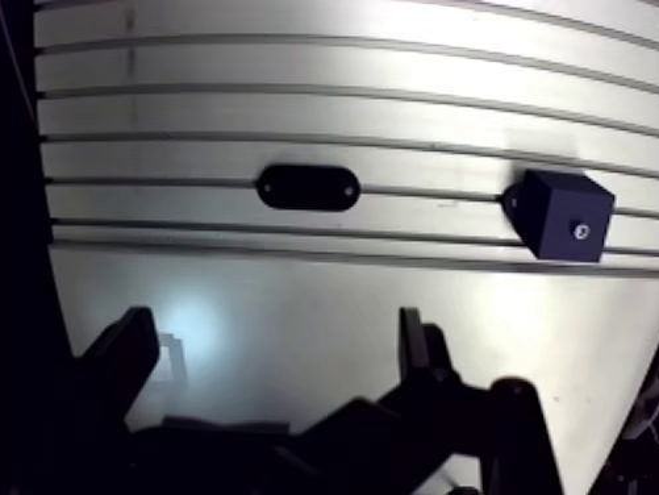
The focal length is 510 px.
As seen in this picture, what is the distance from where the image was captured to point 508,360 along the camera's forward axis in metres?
0.586

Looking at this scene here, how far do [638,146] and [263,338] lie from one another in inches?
19.34

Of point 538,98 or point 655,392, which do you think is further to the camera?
point 655,392

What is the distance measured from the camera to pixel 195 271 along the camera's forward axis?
55.0 cm

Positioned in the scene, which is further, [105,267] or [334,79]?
[105,267]

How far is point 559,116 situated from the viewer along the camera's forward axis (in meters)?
0.484

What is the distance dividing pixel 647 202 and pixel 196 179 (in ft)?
1.702

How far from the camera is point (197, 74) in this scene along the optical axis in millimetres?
472

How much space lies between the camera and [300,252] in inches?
21.57

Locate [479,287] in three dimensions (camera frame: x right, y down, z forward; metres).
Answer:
(0.169, 0.045, 0.553)

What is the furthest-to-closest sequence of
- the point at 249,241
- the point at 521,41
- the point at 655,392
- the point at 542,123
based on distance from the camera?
the point at 655,392, the point at 249,241, the point at 542,123, the point at 521,41

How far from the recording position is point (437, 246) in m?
0.544

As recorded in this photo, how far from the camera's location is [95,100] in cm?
48.3

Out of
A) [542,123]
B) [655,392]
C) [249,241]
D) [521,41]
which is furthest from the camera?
[655,392]

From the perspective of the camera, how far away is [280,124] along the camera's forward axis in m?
0.493

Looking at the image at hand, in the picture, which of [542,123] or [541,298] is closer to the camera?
[542,123]

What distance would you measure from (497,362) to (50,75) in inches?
24.53

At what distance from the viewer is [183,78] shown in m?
0.474

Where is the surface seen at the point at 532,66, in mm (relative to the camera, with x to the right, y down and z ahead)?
(204, -187, 462)

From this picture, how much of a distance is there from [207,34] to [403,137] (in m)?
0.224

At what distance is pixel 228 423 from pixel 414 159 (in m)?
0.408

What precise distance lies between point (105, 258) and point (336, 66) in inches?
13.10

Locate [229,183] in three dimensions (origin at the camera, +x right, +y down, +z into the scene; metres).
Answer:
(-0.106, -0.067, 0.523)
